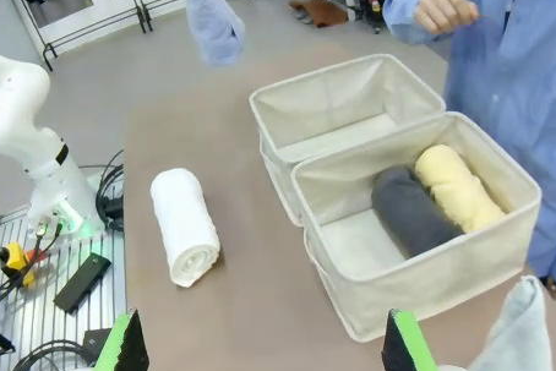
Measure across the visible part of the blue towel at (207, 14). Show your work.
True span ≈ 7.3 cm
Opposite edges: (188, 23), (229, 5)
Apparent span = √((229 - 188)² + (23 - 5)²) = 45 px
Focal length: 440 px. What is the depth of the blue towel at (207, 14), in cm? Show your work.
Distance = focal length × true span / apparent span = 440 × 7.3 / 45 = 71.4 cm
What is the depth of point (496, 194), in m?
0.564
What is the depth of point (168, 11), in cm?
409.7
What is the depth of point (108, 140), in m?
2.699
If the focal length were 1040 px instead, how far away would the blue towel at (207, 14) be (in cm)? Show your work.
Distance = focal length × true span / apparent span = 1040 × 7.3 / 45 = 168.7 cm
